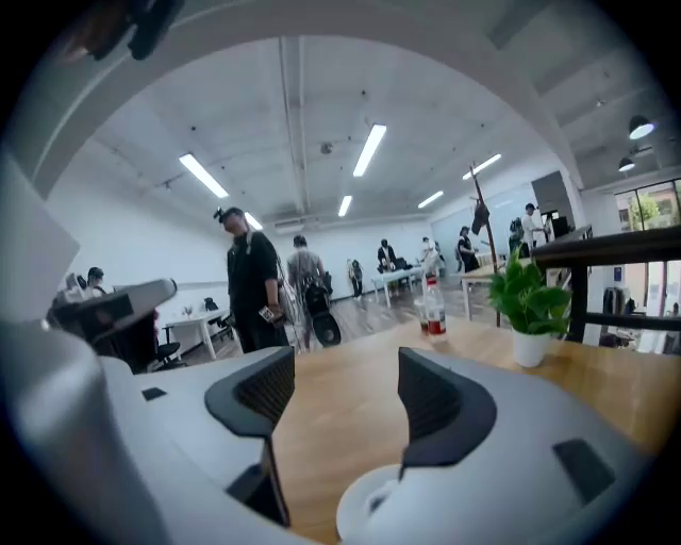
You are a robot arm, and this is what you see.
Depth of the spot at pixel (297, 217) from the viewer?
5319 millimeters
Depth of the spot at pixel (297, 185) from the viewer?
3863 millimeters
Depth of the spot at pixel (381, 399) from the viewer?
336 millimeters
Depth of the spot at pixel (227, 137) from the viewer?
1771 millimeters
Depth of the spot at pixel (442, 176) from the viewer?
4668 millimeters
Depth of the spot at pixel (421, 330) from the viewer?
653 millimeters
